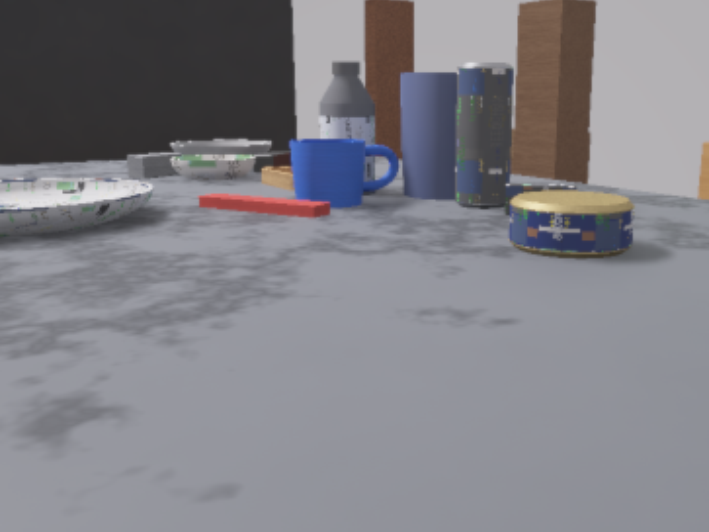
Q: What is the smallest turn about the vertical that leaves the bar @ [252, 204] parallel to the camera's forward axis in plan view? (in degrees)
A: 57 deg
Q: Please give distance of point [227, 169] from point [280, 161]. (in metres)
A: 0.13 m
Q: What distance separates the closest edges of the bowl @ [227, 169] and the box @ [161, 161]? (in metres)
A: 0.02 m
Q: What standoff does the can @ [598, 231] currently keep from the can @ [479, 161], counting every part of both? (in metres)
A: 0.14 m
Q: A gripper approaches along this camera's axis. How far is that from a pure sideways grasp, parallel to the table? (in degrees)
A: 13 deg
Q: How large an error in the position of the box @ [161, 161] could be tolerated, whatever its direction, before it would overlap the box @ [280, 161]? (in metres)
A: 0.09 m
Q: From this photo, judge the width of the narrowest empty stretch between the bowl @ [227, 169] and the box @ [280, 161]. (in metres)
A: 0.02 m
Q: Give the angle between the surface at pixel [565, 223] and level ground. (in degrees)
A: 90 deg
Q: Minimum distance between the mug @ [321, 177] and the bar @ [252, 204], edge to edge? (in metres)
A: 0.02 m
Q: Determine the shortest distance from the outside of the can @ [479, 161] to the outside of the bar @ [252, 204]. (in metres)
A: 0.13 m
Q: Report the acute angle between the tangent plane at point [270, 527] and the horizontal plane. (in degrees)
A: 0 deg
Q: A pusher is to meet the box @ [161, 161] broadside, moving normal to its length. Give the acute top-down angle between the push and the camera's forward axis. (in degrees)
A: 60 deg
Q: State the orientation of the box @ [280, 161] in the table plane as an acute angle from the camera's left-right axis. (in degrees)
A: 71 deg
